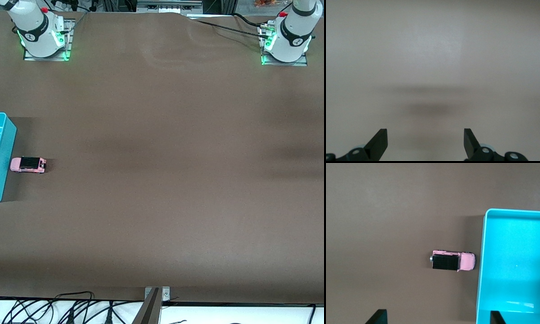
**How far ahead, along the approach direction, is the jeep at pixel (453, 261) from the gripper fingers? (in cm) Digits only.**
31

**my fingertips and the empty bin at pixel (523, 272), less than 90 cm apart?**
yes

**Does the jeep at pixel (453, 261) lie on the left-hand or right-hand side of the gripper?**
right

